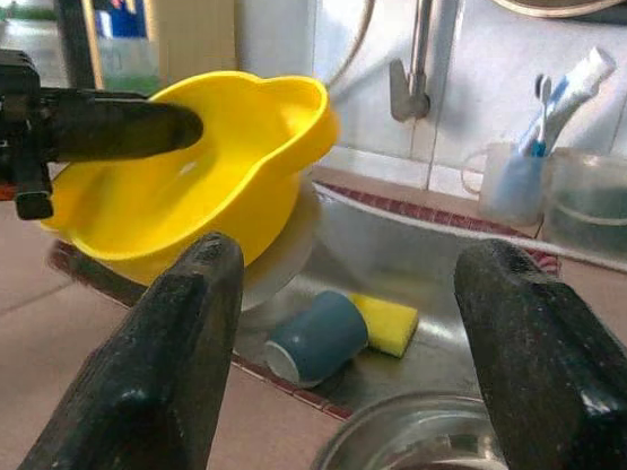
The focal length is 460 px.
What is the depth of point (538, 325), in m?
0.066
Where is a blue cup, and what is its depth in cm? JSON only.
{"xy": [313, 345], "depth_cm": 47.0}
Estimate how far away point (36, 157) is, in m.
0.191
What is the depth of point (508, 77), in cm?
51.6
